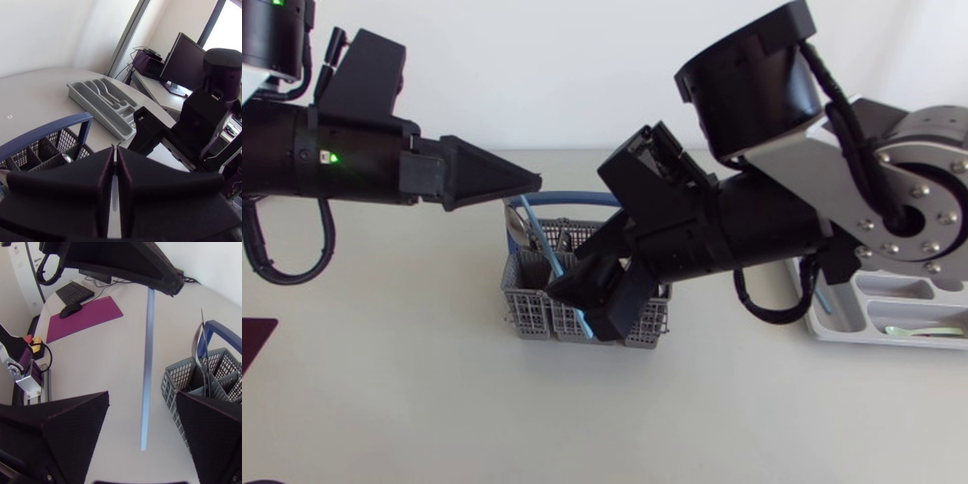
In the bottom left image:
### Is the camera closer to the point at (x=80, y=401) than to the point at (x=224, y=350)? Return JSON.
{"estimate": true}

### What is the Euclidean distance between the point at (x=186, y=474) and the point at (x=101, y=473) in millimetres? Return JSON.
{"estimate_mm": 172}

### At what distance from the camera does the point at (x=87, y=361) appear in millimetres? Return JSON.
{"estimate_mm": 477}

### Depth to the point at (x=213, y=253), please. (in millimetres) Return JSON.
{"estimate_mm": 554}

### Quick one: depth of the point at (x=101, y=473) in millimetres? Return JSON.
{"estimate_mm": 258}

### Is the point at (x=186, y=474) or the point at (x=131, y=290) the nearer one? Return JSON.
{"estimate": "point at (x=186, y=474)"}

